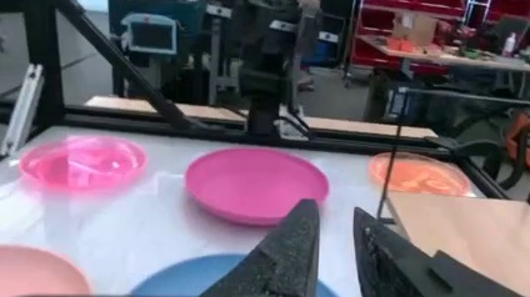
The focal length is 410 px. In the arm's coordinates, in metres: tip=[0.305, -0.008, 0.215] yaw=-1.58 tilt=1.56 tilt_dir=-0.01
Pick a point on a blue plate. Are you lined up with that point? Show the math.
Blue plate: at (181, 281)
Spot straight below the gripper: below the picture
Gap right in the picture ~ -0.085 m
Gap up in the picture ~ 0.185 m
Picture right, in the arm's axes = (cos(yaw), sin(yaw)) = (cos(-1.58), sin(-1.58)) = (-0.009, -1.000)
Picture up, in the arm's axes = (-sin(yaw), cos(yaw)) = (1.000, -0.009)
Move = gap right * picture right + gap up * picture up = -0.085 * (-0.009, -1.000) + 0.185 * (1.000, -0.009) = (0.186, 0.083) m
New position = tip + move = (0.305, -0.008) + (0.186, 0.083) = (0.491, 0.075) m
Length of the move = sqrt(0.186**2 + 0.083**2) = 0.204 m
Lined up (within 0.02 m)? 0.204 >= 0.02, so no
